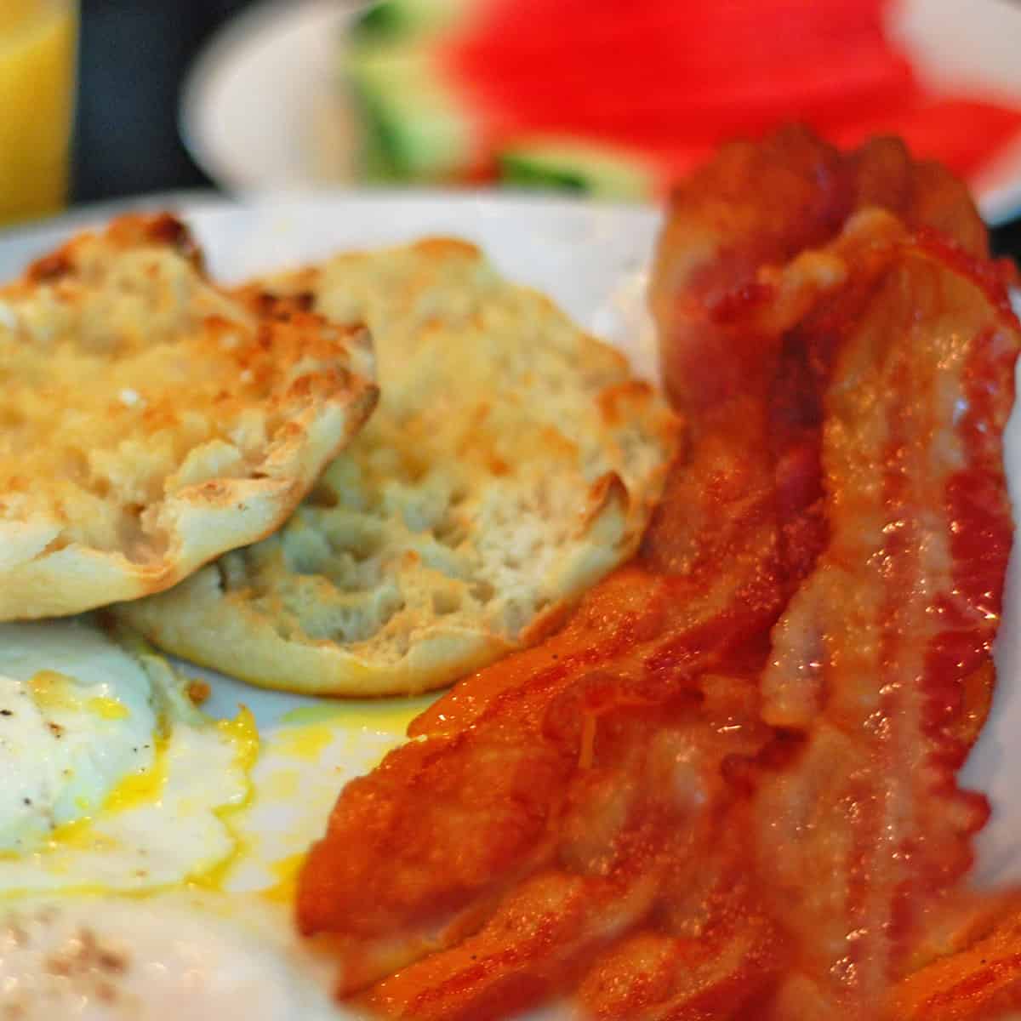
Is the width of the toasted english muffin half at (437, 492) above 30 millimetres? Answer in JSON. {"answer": true}
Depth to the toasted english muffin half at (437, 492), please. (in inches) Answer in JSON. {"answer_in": 12.3}
